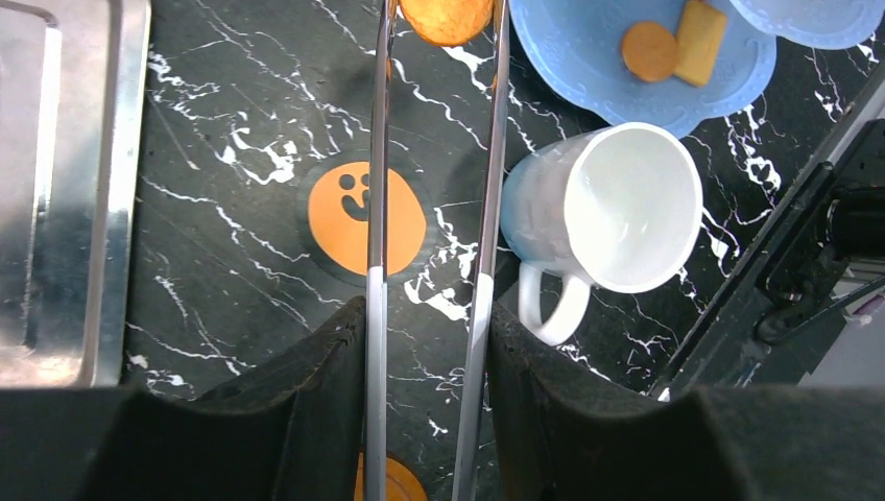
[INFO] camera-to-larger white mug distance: 0.297 m
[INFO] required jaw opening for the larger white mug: 0.111 m
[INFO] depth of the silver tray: 0.227 m
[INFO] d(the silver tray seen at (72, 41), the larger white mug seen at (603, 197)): 0.313 m
